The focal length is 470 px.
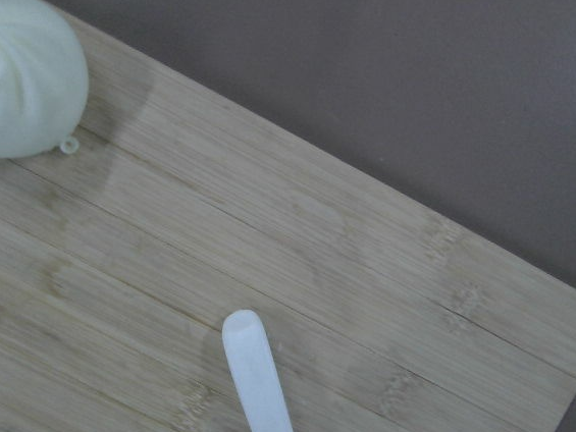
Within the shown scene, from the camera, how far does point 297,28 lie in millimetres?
208

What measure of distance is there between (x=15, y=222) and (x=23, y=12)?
0.080m

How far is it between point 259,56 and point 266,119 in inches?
1.29

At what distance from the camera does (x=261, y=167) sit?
0.639 feet

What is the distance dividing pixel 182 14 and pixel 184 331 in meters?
0.135

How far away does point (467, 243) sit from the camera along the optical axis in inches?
7.85

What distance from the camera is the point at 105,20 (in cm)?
20.5

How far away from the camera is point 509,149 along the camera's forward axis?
212 mm

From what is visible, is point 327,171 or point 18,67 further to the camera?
point 327,171

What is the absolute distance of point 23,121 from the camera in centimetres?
16.1

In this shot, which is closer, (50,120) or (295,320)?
(50,120)

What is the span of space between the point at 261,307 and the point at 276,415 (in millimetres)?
42

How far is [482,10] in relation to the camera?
8.30 inches

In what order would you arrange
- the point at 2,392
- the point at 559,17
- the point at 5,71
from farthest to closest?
the point at 559,17
the point at 2,392
the point at 5,71

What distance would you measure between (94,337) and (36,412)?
1.53 inches

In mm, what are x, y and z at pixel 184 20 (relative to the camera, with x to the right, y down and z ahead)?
(-45, -84, 206)

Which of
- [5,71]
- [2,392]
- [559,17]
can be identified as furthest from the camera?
[559,17]

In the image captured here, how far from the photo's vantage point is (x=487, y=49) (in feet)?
0.693

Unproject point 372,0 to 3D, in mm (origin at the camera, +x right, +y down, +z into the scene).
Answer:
(37, -94, 209)

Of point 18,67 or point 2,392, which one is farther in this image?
point 2,392

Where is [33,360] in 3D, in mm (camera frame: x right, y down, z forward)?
(-103, 59, 192)

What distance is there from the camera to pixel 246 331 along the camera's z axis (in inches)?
7.30
